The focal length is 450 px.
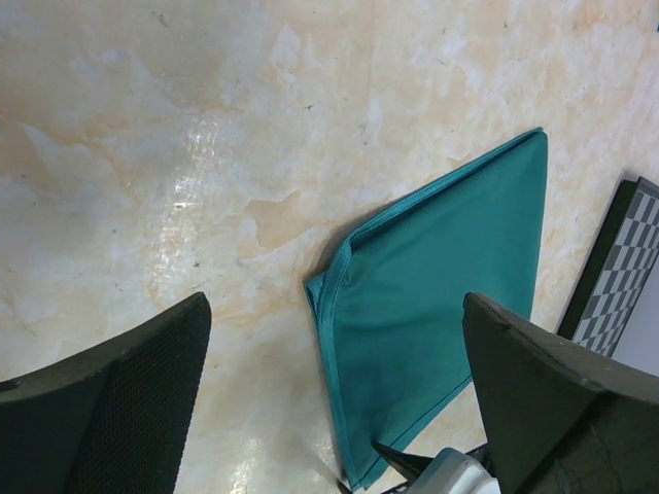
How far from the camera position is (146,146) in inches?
6.70

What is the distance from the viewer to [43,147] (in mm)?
149

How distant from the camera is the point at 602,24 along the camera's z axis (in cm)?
37.1

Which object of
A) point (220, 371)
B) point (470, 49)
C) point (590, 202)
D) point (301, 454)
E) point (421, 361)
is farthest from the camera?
point (590, 202)

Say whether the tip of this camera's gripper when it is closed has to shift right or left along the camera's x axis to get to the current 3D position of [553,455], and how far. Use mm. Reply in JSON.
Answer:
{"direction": "right", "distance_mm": 42}

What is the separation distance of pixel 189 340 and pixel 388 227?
0.170 meters

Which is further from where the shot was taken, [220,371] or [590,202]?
[590,202]

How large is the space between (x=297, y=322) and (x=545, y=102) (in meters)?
0.269

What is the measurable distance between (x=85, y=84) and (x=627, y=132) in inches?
21.93

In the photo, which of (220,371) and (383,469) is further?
(383,469)

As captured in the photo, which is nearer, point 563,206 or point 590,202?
point 563,206

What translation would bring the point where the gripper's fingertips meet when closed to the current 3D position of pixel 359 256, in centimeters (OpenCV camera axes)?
(1.5, -1.4, 11.1)

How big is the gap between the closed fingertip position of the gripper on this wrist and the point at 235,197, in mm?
82

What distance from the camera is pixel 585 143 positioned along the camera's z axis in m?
0.434

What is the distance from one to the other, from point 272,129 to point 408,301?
0.558 ft

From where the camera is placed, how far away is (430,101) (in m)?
0.264

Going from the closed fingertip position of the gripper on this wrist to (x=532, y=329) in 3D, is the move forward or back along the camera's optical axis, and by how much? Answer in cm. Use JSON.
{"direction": "back", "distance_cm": 4.2}

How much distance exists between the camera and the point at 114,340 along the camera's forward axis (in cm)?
10.3

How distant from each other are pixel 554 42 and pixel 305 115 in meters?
0.237

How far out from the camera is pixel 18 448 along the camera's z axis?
6.0 cm

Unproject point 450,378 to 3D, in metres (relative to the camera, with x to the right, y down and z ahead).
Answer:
(0.114, 0.124, 0.417)

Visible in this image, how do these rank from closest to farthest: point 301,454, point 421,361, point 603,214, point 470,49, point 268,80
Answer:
point 268,80
point 470,49
point 301,454
point 421,361
point 603,214

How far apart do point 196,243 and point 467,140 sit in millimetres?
201

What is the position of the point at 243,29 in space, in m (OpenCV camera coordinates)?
(-0.034, -0.087, 0.178)

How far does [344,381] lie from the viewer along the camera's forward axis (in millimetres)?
304

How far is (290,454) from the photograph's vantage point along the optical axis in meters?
0.302

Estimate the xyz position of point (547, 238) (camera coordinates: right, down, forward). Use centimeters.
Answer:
(22.6, -0.9, 45.5)
